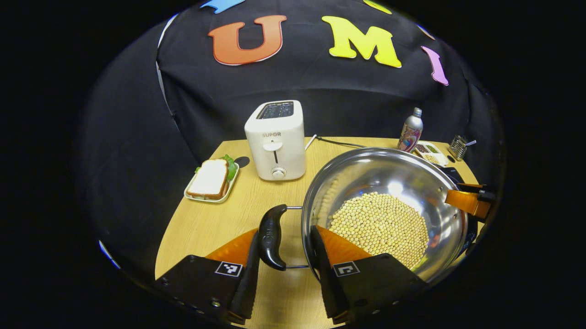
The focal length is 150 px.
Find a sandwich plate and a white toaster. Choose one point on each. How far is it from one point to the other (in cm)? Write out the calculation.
Sandwich plate: at (230, 182), depth ~ 34.2 cm
White toaster: at (273, 127), depth ~ 25.8 cm
Offset in the image plane ~ 17.3 cm
Depth offset = 34.2 - 25.8 = 8.4 cm
Distance = sqrt(offset in the image plane**2 + depth offset**2) = sqrt(17.3**2 + 8.4**2) = 19.2 cm
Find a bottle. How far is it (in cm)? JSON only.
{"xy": [412, 130], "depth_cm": 29.7}
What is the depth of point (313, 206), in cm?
15.4
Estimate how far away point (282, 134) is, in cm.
26.1
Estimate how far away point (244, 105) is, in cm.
50.3
